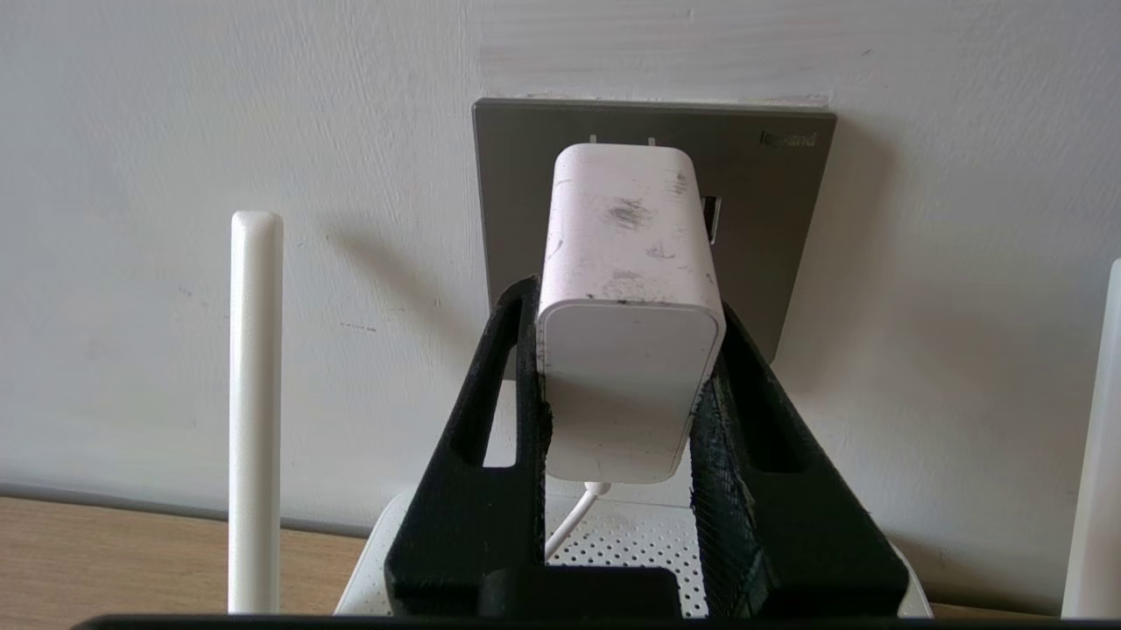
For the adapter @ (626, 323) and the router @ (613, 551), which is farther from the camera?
router
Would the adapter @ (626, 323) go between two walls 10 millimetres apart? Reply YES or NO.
NO
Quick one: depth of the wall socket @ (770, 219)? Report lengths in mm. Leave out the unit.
137
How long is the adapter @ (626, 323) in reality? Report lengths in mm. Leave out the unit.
70
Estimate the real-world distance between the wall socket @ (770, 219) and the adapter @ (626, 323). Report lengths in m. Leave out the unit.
0.067
